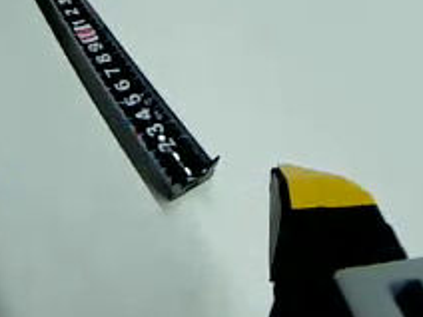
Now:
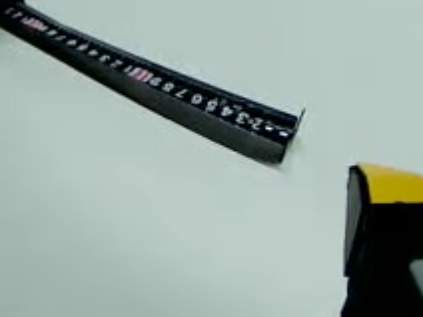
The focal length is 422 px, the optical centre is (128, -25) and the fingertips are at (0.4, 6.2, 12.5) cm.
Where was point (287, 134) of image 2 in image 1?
[191, 176]
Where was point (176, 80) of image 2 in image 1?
[116, 55]
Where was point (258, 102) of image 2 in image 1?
[180, 121]
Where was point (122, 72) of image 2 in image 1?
[70, 23]
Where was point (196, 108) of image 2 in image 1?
[113, 96]
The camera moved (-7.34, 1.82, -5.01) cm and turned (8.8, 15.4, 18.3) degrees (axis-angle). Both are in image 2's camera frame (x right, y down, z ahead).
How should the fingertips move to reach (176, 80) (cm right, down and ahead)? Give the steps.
Match in image 1: (116, 55)
Lens distortion: small
Without the rotation = (116, 55) rotated by (-8.8, -15.4, -18.3) degrees = (37, 147)
Shift in x = 37 - 176 = -139 px
Pixels from centre = 37 - 128 = -91 px
Depth = (focal length * move right - pixels from centre * move ahead) / shift = (422 * (-7.34) - (-91) * (-5.01)) / (-139) = (-3097.48 - 455.91) / (-139) = -3553.39 / (-139) = 25.6 cm
Right of the camera ≈ 3.0 cm
Down from the camera ≈ 6.6 cm
Offset = (right, down, depth) - fingertips = (3.0, 6.6, 25.6) - (0.4, 6.2, 12.5) = (2.6, 0.4, 13.1) cm
Between the fingers? no
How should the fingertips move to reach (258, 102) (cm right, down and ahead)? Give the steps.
Match in image 1: (180, 121)
Lens distortion: large, but it mostly cancels out here
Without the rotation = (180, 121) rotated by (-8.8, -15.4, -18.3) degrees = (124, 188)
Shift in x = 124 - 258 = -134 px
Pixels from centre = 124 - 128 = -4 px
Depth = (focal length * move right - pixels from centre * move ahead) / shift = (422 * (-7.34) - (-4) * (-5.01)) / (-134) = (-3097.48 - 20.04) / (-134) = -3117.52 / (-134) = 23.3 cm
Right of the camera ≈ 7.7 cm
Down from the camera ≈ 7.5 cm
Offset = (right, down, depth) - fingertips = (7.7, 7.5, 23.3) - (0.4, 6.2, 12.5) = (7.3, 1.3, 10.8) cm
Between the fingers? no
